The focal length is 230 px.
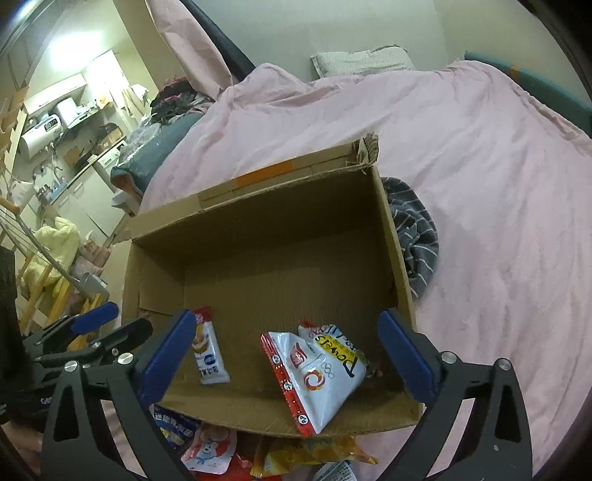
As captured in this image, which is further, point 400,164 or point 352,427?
point 400,164

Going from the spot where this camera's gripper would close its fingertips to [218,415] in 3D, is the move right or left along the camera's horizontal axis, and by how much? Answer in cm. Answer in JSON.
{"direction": "left", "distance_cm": 5.6}

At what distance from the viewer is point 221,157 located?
564 mm

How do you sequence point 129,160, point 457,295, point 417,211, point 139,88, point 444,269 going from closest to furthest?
point 457,295, point 444,269, point 417,211, point 129,160, point 139,88

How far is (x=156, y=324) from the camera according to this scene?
247 millimetres

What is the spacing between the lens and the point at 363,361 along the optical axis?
15.5cm

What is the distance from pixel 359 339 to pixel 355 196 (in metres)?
0.14

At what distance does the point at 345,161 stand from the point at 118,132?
310.4 centimetres

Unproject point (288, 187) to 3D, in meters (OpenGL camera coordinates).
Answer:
(0.001, 0.046, -0.176)

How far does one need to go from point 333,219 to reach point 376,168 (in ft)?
0.26

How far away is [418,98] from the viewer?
0.53 metres

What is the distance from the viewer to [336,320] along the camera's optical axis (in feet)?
0.72

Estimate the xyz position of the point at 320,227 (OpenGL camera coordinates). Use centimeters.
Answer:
(3.6, 2.0, -23.9)

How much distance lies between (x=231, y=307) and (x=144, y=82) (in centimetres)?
338.1

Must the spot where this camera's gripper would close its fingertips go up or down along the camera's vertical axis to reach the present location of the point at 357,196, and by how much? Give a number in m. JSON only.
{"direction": "up", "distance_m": 0.080}

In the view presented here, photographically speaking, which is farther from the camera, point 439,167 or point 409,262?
point 439,167

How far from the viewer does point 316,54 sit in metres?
1.04

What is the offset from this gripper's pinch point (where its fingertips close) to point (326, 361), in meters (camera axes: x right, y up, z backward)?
(0.027, -0.044, -0.016)

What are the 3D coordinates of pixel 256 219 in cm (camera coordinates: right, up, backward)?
(-2.9, 2.6, -21.8)

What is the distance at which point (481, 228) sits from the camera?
0.729ft

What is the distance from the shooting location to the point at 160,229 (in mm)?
222

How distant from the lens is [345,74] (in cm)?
97.9

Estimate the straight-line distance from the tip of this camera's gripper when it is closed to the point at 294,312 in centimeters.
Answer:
11.5

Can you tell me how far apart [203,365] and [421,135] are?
58.2 centimetres

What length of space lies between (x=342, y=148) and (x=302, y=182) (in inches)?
7.37

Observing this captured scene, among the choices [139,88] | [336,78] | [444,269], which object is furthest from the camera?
[139,88]

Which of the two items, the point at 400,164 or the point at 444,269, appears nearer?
the point at 444,269
